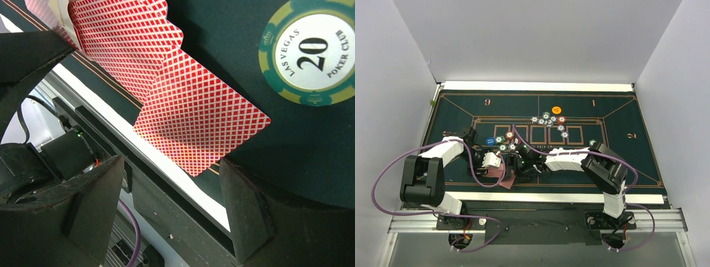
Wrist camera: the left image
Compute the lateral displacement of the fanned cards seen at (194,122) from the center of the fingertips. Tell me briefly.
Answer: 14 mm right, approximately.
